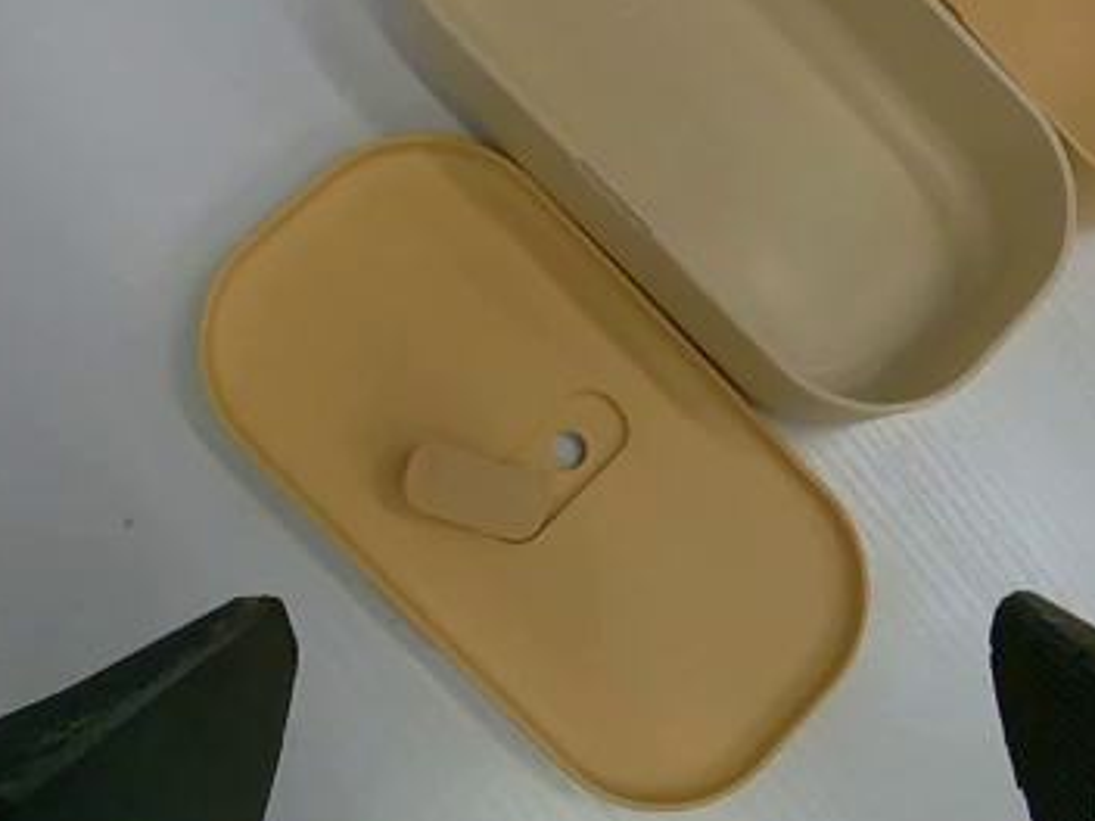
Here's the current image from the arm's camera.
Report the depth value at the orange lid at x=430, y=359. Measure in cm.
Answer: approximately 31 centimeters
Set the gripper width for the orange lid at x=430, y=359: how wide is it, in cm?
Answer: approximately 10 centimeters
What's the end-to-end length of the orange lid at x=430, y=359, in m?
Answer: approximately 0.19 meters
